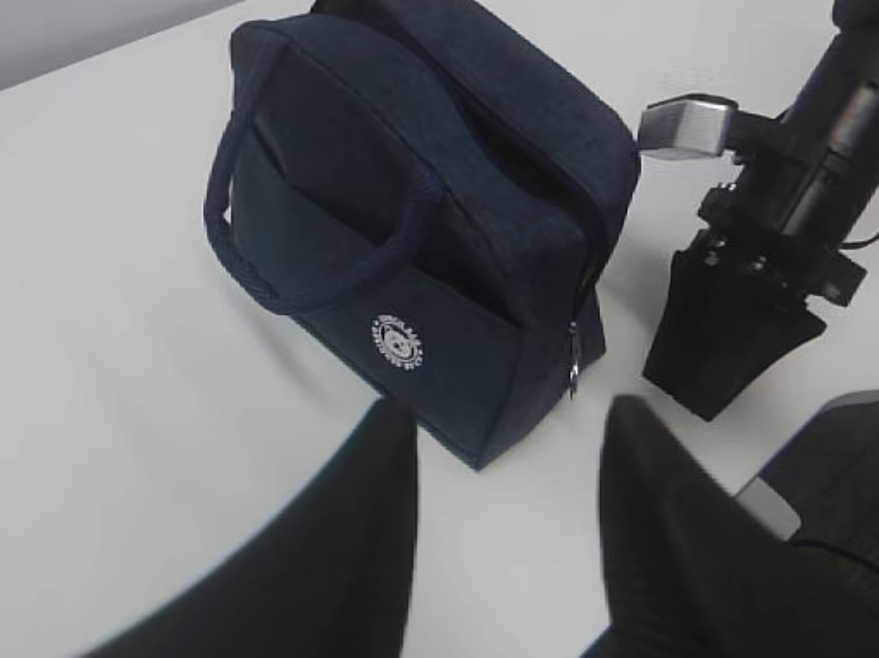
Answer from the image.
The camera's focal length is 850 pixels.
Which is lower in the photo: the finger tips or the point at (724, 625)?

the point at (724, 625)

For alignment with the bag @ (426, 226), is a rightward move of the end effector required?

no

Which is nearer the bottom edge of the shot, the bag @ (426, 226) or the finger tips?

the finger tips

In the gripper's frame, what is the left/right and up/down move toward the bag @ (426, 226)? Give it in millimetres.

left by 33 millimeters / down by 56 millimeters

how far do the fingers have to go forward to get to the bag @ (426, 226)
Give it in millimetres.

241 millimeters

